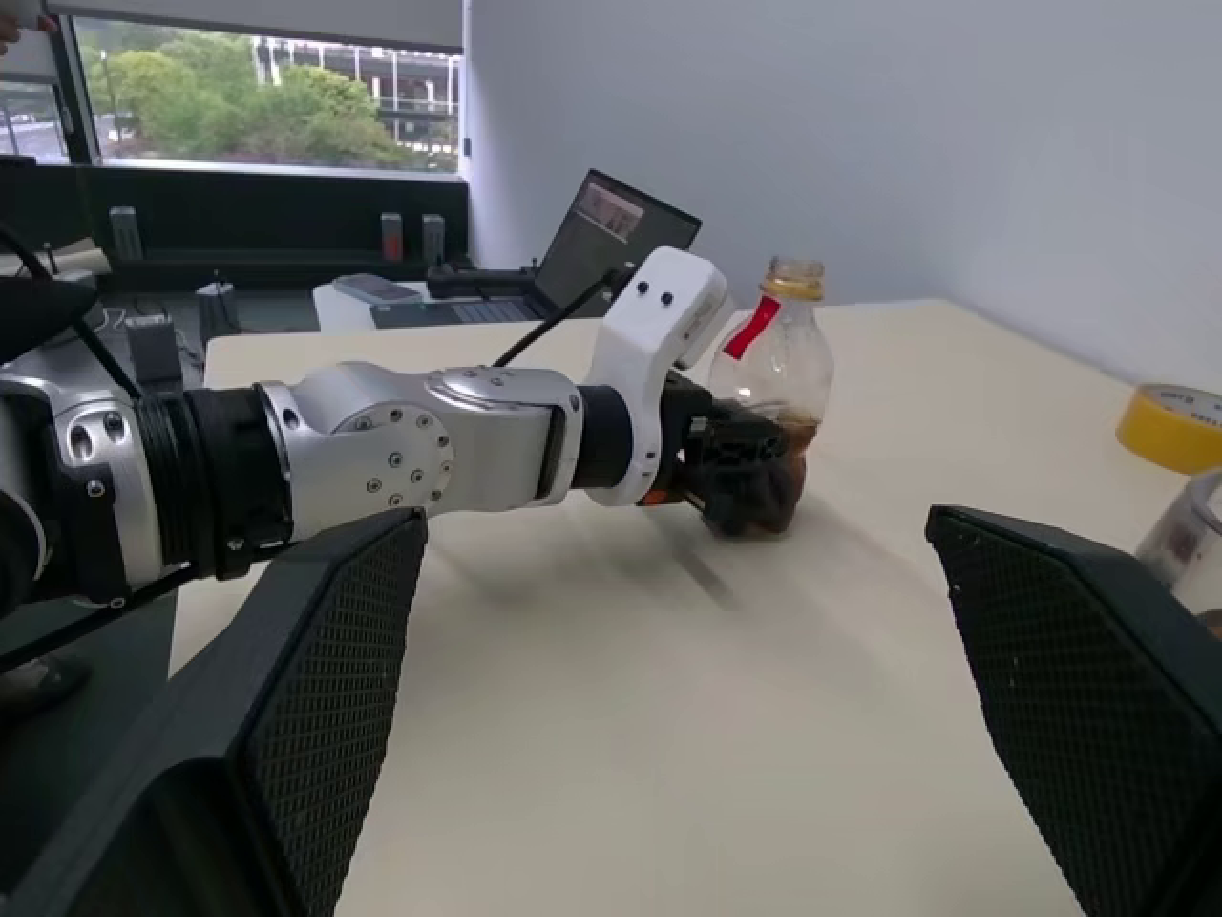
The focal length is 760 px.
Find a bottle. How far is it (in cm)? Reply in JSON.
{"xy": [774, 367], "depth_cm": 38.9}
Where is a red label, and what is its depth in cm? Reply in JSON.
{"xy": [770, 306], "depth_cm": 39.0}
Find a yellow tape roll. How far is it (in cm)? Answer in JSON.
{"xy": [1169, 425], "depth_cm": 55.1}
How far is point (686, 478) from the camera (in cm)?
35.1
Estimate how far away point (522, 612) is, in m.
0.347
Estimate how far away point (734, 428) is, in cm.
36.1
